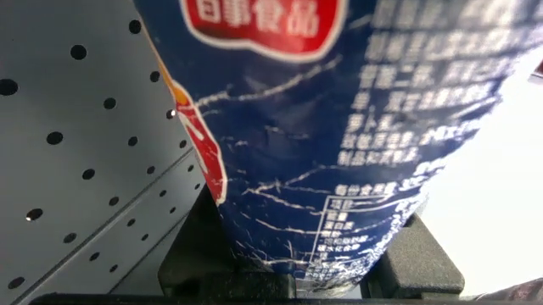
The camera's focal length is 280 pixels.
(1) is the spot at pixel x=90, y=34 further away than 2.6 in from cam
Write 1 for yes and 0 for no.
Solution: 1
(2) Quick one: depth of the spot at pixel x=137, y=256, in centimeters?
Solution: 18.7 cm
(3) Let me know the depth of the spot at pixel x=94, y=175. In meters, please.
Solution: 0.131 m
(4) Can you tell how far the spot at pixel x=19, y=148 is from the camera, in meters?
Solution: 0.100 m
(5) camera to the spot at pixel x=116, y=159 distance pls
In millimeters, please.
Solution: 138 mm
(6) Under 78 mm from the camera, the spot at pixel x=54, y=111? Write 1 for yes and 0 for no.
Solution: 0
